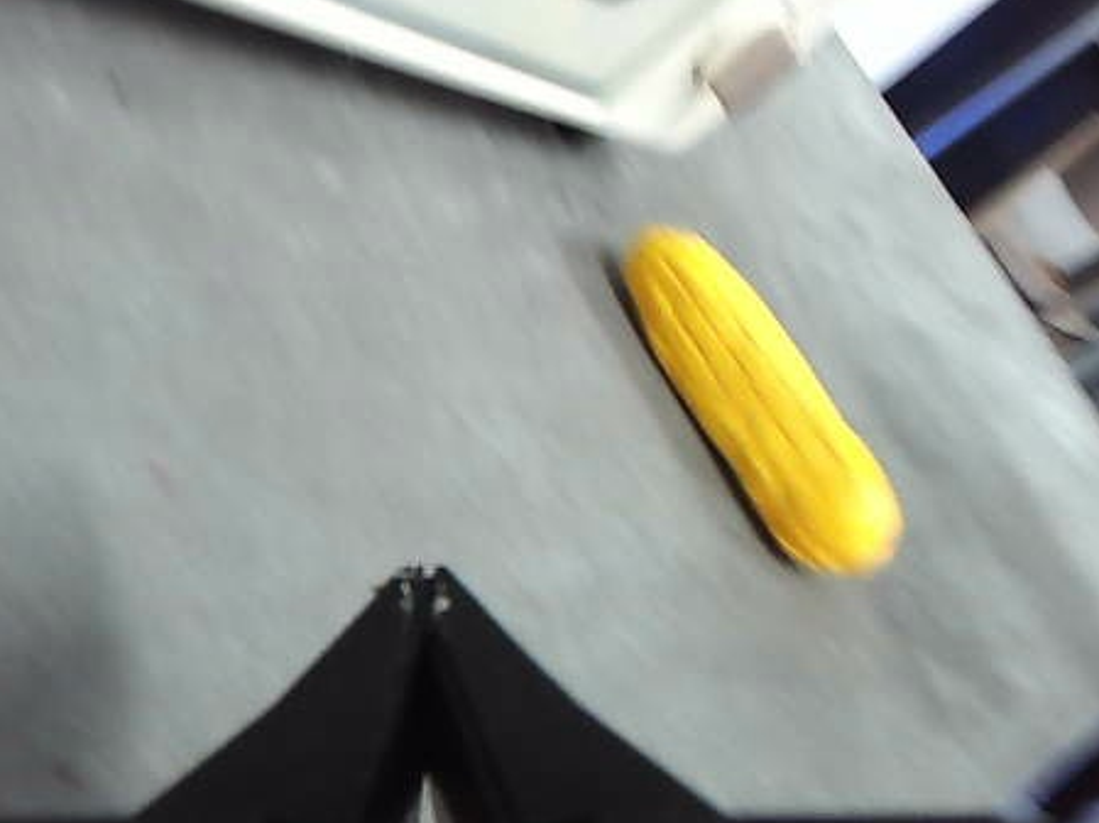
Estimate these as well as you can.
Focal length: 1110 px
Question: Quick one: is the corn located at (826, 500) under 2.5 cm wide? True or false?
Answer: False.

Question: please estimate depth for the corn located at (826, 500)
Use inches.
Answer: The depth is 14.0 in.

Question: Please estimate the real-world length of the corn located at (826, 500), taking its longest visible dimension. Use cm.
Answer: It's about 13.9 cm long.

